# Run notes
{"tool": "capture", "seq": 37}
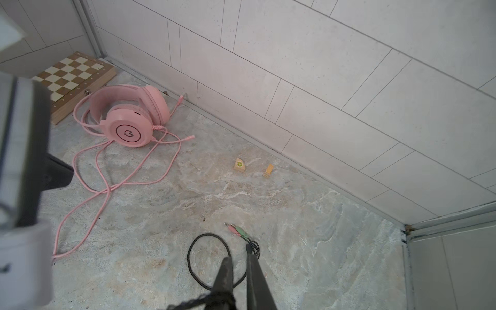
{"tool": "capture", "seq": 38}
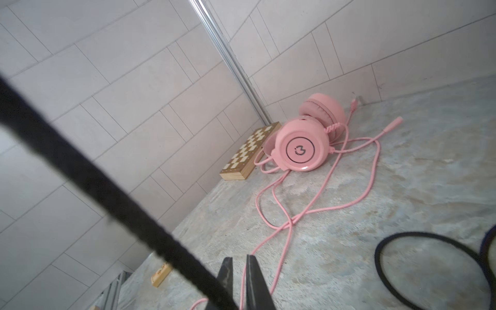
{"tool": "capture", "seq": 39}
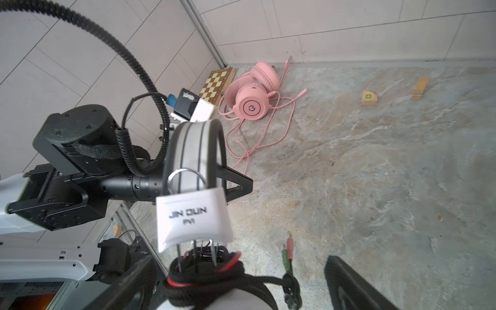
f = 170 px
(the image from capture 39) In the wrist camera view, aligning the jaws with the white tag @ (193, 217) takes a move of 2.7 centimetres to the left and 1.2 centimetres up.
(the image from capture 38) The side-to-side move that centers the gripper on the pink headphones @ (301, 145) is 12.1 centimetres to the right.
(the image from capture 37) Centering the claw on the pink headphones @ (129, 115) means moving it 24.3 centimetres to the left and 0.8 centimetres up.
